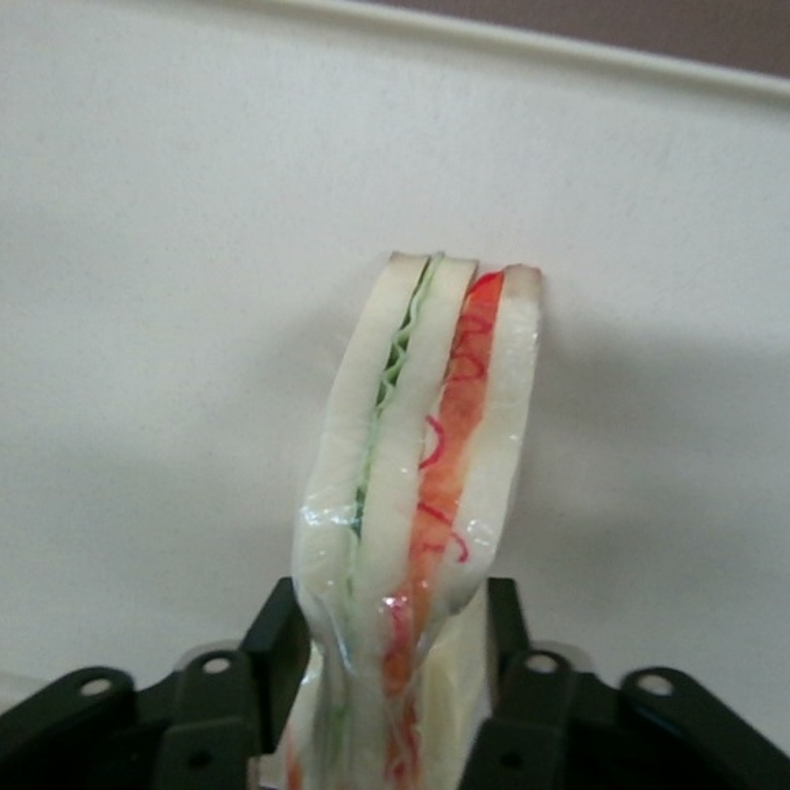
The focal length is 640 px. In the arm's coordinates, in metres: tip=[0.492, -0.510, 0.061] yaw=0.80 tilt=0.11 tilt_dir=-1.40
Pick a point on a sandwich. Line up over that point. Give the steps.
Sandwich: at (418, 494)
Going straight down, the gripper lands at: (399, 607)
Offset right in the picture ≈ 0.007 m
Offset up in the picture ≈ 0.035 m
Picture right, in the arm's axes = (cos(yaw), sin(yaw)) = (cos(0.80), sin(0.80)) = (0.697, 0.717)
Picture up, in the arm's axes = (-sin(yaw), cos(yaw)) = (-0.717, 0.697)
Move = offset right · picture right + offset up · picture up = 0.007 · (0.697, 0.717) + 0.035 · (-0.717, 0.697) = (-0.020, 0.029) m
Target = tip + move = (0.492, -0.510) + (-0.020, 0.029) = (0.472, -0.481) m
Distance to move = √((-0.020)² + 0.029²) = 0.035 m
Lined up already (within 0.02 m)? 0.035 ≥ 0.02, so no
